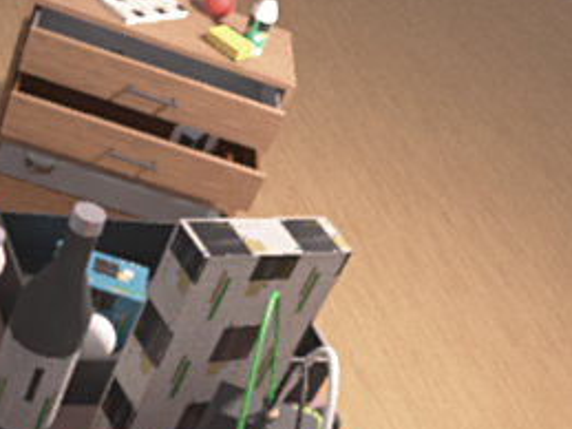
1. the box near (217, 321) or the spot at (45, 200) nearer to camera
The box near (217, 321).
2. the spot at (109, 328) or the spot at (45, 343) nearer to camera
The spot at (45, 343).
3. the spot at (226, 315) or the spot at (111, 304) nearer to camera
The spot at (226, 315).
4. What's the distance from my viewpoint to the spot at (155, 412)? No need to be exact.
About 118 cm.
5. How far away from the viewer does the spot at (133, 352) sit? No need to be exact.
About 116 cm.
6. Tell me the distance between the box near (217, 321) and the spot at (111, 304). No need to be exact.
About 24 cm.
